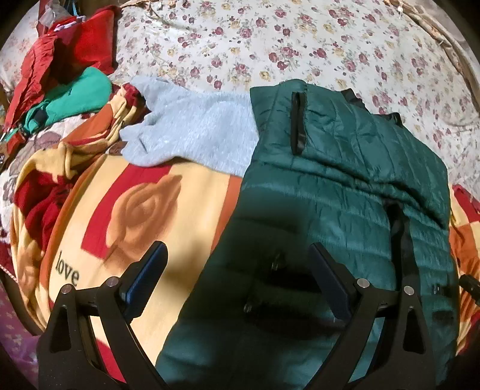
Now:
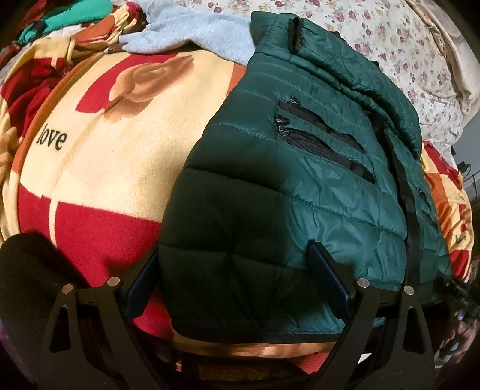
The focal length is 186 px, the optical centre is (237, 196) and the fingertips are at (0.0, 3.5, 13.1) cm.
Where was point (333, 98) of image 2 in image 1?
[341, 213]
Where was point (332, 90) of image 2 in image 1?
[344, 194]
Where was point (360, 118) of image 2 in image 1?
[373, 228]
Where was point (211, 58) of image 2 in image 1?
[202, 180]
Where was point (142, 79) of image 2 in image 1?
[132, 220]
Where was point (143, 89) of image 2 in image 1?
[133, 238]
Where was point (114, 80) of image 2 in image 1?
[110, 213]
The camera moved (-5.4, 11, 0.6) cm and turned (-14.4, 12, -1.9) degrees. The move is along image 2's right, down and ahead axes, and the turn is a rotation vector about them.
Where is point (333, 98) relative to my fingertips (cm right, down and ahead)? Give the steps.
Match in image 1: (341, 213)
Lens distortion: too large to triangulate
Estimated depth ~ 20.5 cm
Right of the camera ~ 13.2 cm
Down from the camera ~ -13.5 cm
From the fingertips = (right, down, depth) - fingertips = (13.2, -13.5, 20.5) - (0.0, 3.5, 13.1) = (13.2, -17.0, 7.4) cm
Between the fingers? no
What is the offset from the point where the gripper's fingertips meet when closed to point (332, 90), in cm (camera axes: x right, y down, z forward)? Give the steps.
Match in image 1: (344, 194)
Lens distortion: too large to triangulate
Estimated depth ~ 22.1 cm
Right of the camera ~ 14.4 cm
Down from the camera ~ -16.1 cm
From the fingertips = (right, down, depth) - fingertips = (14.4, -16.1, 22.1) - (0.0, 3.5, 13.1) = (14.4, -19.6, 9.0) cm
Between the fingers? no
